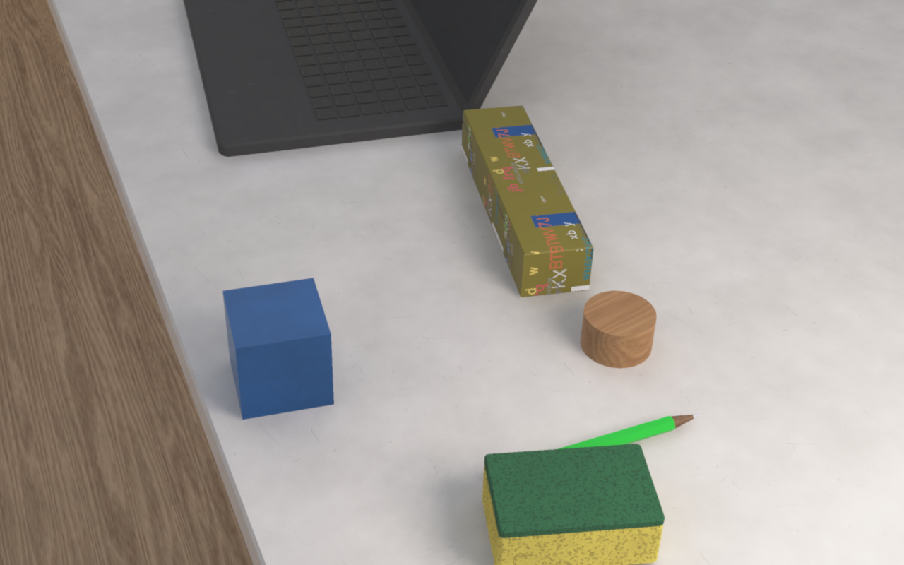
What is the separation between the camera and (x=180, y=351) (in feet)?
2.799

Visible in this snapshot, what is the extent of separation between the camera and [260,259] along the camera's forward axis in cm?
92.3

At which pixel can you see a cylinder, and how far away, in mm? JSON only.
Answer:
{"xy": [618, 329], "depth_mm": 827}

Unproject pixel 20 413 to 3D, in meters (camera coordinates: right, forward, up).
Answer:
(-0.692, 2.056, -0.210)

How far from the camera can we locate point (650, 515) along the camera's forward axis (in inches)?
27.09

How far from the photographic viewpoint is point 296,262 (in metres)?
0.921

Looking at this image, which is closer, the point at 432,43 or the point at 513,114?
the point at 513,114

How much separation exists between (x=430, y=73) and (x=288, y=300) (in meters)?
0.392

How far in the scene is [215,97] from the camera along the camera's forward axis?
1.083m

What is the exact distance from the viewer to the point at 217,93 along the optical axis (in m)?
1.087

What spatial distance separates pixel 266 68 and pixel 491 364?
41.8cm

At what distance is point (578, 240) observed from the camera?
0.886 metres

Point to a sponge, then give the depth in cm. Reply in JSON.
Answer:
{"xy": [572, 506], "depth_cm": 69.2}

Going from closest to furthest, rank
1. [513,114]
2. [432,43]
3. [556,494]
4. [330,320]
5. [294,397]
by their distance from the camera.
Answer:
1. [556,494]
2. [294,397]
3. [330,320]
4. [513,114]
5. [432,43]

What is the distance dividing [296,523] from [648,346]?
0.862ft

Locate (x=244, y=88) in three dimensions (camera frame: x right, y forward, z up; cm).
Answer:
(-17.8, 109.5, 16.6)

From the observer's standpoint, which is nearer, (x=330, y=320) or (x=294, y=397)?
(x=294, y=397)

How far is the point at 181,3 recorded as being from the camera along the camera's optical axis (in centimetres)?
125.0

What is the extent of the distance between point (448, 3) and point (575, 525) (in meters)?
0.599
